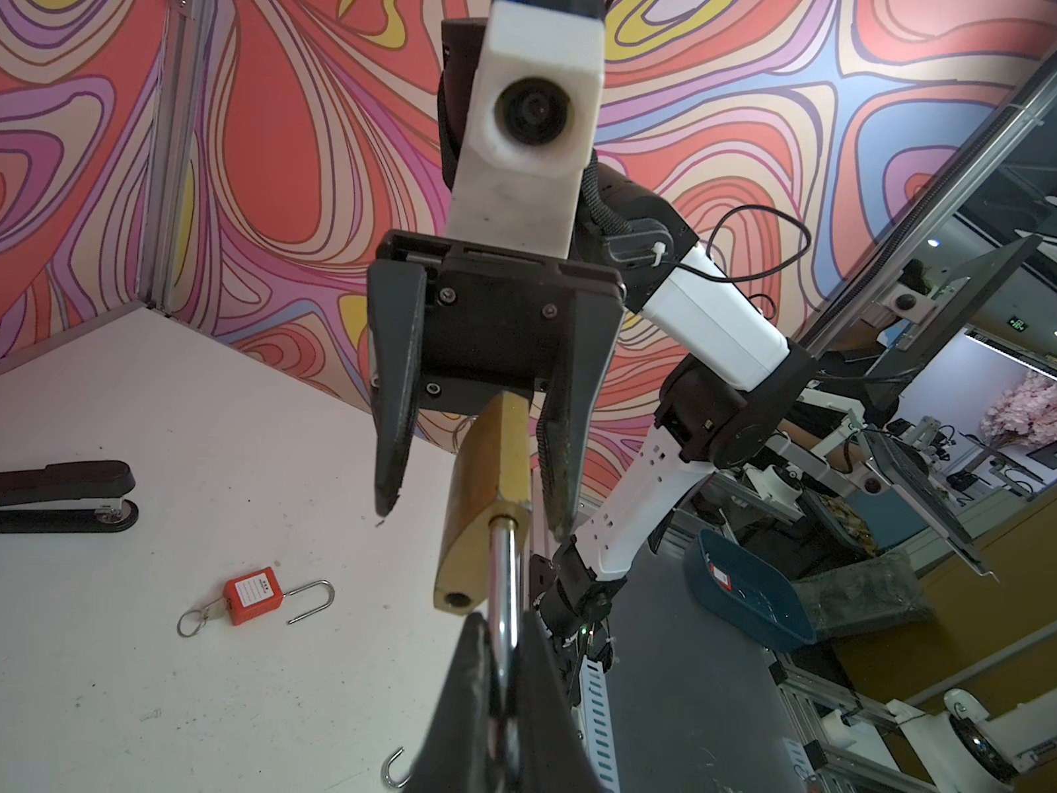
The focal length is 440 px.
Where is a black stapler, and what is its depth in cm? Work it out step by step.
Location: (68, 497)
Endpoints: (22, 470), (23, 533)
Span in the image = √((23 - 22)² + (533 - 470)²) = 63 px
True span ≈ 5.9 cm
Distance from the camera = focal length × true span / span in the image = 440 × 5.9 / 63 = 41.2 cm
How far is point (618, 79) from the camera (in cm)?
59.7
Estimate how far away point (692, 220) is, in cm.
67.6
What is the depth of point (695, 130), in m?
0.62
